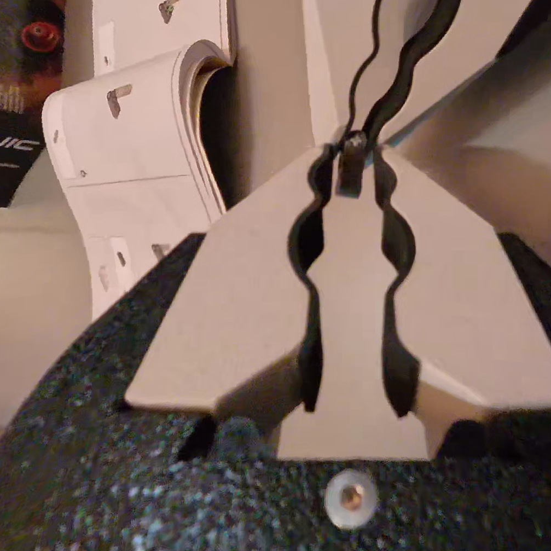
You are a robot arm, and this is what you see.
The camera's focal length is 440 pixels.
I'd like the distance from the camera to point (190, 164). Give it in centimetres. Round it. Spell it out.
Twenty-three centimetres
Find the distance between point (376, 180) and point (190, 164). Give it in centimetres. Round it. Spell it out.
Thirteen centimetres
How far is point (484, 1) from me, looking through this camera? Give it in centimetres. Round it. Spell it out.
Ten centimetres
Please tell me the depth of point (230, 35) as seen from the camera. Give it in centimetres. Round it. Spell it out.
Twenty-four centimetres
